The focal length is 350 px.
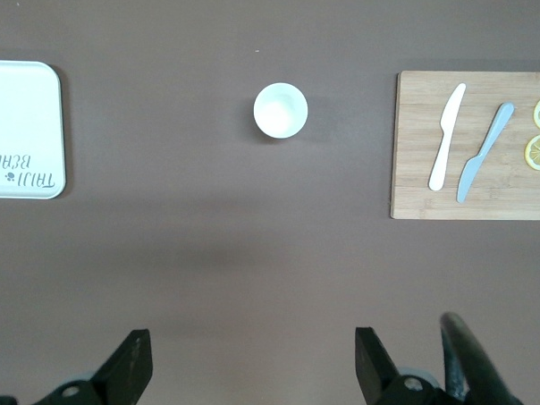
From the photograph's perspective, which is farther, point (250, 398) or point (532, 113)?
point (250, 398)

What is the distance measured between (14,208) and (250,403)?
544 mm

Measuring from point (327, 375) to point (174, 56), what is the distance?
2.009ft

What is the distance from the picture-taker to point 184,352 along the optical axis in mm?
624

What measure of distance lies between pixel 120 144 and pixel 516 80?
652mm

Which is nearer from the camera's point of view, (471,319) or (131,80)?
(131,80)

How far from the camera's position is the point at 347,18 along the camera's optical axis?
54.7 centimetres

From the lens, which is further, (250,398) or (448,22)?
(250,398)

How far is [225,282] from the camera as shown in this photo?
60.6 cm

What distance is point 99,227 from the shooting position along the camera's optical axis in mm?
597

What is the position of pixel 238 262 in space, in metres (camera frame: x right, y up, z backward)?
(-0.055, -0.104, -0.601)

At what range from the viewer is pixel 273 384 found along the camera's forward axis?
630 millimetres

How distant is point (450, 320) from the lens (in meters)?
0.116

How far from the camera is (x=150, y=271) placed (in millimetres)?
606

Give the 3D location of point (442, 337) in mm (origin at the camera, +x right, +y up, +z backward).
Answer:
(56, -43, -109)

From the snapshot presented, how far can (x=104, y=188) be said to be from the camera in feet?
1.931

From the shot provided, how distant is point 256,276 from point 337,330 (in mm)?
176

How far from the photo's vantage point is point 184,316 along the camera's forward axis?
0.615 metres

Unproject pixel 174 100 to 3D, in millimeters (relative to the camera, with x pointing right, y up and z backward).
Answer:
(-155, 166, -569)

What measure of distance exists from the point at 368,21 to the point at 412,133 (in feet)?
0.626

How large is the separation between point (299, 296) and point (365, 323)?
0.424ft
